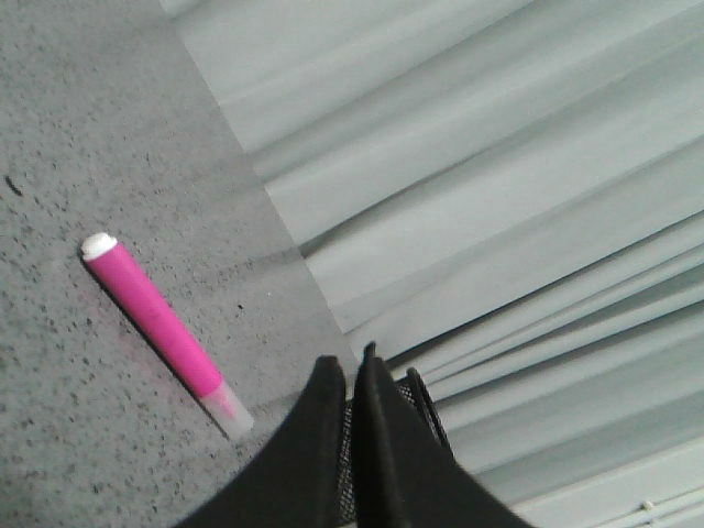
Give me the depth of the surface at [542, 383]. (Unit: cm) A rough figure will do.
85 cm, roughly.
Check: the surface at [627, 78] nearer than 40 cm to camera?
no
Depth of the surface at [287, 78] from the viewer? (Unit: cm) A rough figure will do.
Close to 57 cm.
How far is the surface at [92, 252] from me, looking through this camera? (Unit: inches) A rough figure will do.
Approximately 9 in.
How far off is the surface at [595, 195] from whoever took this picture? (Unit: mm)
732 mm.
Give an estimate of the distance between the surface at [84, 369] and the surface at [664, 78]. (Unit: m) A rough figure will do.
My estimate is 0.68 m.
